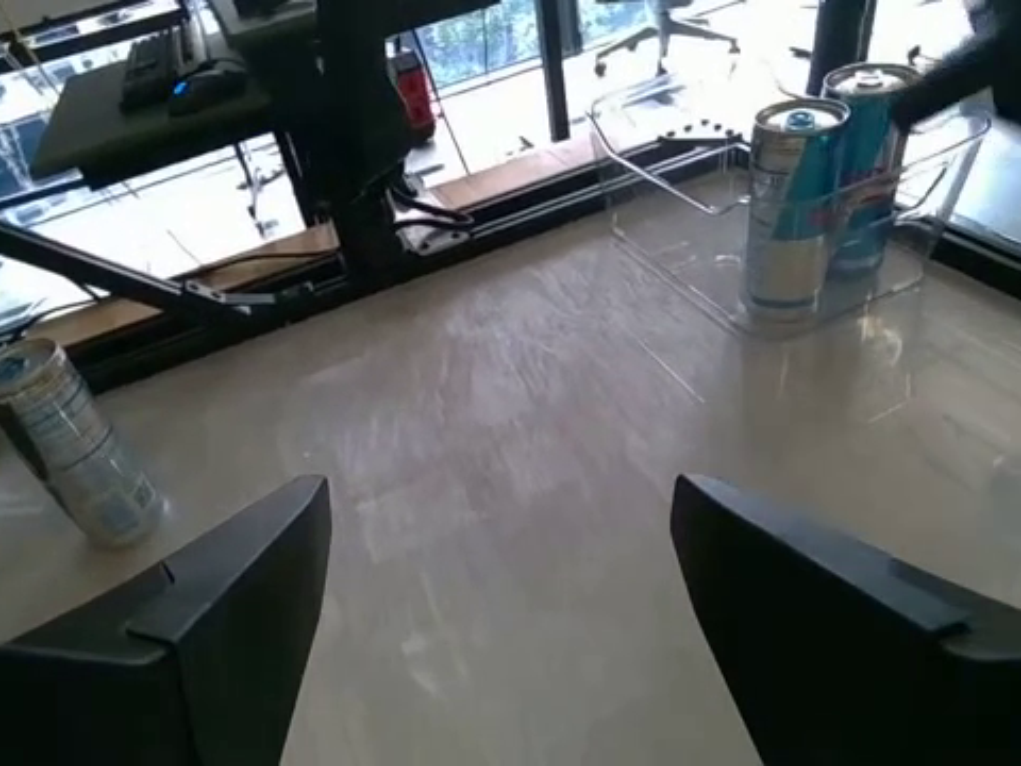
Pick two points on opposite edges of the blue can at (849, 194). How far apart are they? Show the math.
Physical size ~ 13.4 cm
Opposite edges: (834, 275), (875, 64)
Size in pixels = sqrt((875 - 834)**2 + (275 - 64)**2) = 215 px
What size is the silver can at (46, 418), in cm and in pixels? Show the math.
Physical size ~ 14.0 cm
Opposite edges: (1, 352), (132, 542)
Size in pixels = sqrt((132 - 1)**2 + (542 - 352)**2) = 231 px
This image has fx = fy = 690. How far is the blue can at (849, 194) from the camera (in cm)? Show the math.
Distance = focal length * physical size / size in pixels = 690 * 13.4 / 215 = 43.0 cm
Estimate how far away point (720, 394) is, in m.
0.445
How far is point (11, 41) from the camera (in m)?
2.532
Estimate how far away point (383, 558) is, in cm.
39.8
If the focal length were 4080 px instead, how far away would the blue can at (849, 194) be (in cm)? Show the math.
Distance = focal length * physical size / size in pixels = 4080 * 13.4 / 215 = 254.3 cm
